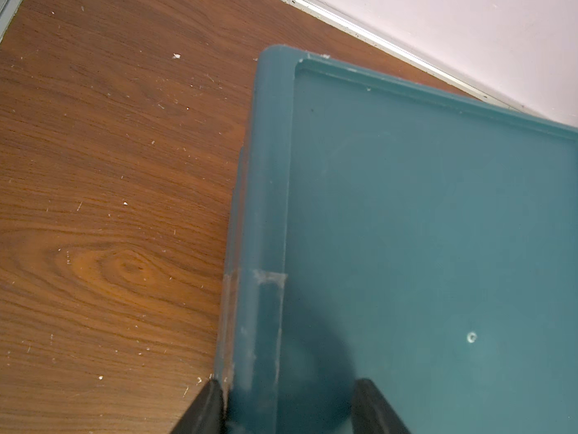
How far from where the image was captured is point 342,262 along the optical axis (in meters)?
0.101

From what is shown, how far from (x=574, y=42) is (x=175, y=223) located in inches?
21.60

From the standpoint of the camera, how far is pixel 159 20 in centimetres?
34.5

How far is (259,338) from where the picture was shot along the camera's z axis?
0.081 meters

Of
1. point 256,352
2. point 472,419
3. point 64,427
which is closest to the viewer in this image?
point 256,352

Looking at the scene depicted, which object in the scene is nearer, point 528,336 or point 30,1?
point 528,336

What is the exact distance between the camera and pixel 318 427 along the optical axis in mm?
87

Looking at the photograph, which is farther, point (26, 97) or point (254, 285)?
point (26, 97)

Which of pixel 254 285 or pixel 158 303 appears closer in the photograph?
pixel 254 285

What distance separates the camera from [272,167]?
0.315 ft

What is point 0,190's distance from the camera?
0.264 m

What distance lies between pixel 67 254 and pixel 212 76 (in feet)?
0.803

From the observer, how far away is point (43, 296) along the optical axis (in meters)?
0.256

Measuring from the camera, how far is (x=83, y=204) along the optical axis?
0.280 m

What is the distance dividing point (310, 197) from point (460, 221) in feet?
0.226

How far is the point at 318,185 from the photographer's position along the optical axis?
0.105 m

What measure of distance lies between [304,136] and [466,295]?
0.089 meters

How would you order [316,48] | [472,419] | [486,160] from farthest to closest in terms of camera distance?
1. [316,48]
2. [486,160]
3. [472,419]

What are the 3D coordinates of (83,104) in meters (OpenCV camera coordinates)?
(-0.223, -0.114, 0.301)

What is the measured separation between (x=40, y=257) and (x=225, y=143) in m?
0.213

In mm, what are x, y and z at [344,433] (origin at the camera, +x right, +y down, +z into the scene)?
(18, 67, 89)

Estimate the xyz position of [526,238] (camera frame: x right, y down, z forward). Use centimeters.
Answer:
(10.9, 0.9, 12.9)

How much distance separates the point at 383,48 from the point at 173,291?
433 millimetres
